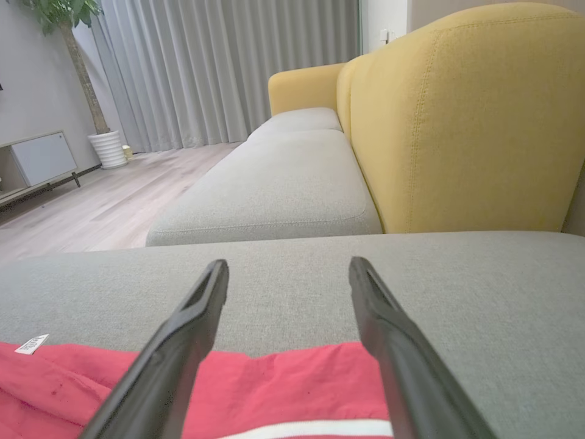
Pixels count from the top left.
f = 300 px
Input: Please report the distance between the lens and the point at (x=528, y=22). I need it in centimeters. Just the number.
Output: 45.1
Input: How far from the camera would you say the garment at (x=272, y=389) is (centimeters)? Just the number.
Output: 21.4
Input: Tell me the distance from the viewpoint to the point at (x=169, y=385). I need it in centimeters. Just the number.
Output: 6.2
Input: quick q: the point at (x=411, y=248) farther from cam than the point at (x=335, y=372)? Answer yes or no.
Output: Yes
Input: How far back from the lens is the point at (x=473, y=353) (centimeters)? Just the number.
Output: 25.0
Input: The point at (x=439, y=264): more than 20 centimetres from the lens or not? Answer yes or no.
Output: Yes
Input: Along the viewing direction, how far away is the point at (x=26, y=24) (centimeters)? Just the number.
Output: 264.6
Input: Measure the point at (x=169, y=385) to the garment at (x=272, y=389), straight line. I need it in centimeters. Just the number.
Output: 17.7
